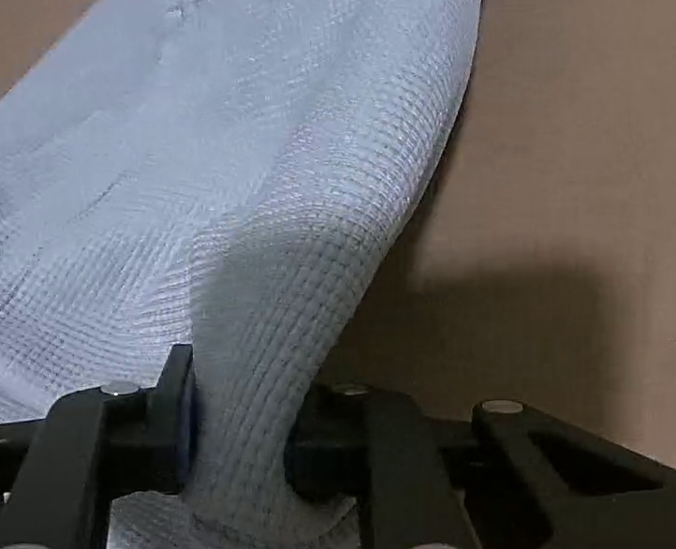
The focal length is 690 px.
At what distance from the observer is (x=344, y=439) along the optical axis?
3.94 inches

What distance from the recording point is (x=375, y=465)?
0.083 m

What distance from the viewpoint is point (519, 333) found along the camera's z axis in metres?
0.215

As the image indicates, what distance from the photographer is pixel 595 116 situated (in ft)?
0.725

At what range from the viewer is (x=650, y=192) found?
204mm

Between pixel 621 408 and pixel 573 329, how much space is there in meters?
0.030

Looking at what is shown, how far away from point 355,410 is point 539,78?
0.568ft

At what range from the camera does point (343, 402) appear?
0.358 ft

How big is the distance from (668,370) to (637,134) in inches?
3.02

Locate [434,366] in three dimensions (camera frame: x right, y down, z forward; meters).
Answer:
(0.032, 0.030, 0.227)

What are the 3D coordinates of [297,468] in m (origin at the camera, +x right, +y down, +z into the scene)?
(-0.006, 0.029, 0.102)

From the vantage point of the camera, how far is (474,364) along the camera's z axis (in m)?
0.220

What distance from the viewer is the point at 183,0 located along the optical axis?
31.2 centimetres

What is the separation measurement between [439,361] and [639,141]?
0.097m

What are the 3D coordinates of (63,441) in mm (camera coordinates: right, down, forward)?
(-33, 21, 80)

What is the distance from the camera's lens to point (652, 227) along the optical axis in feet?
0.658
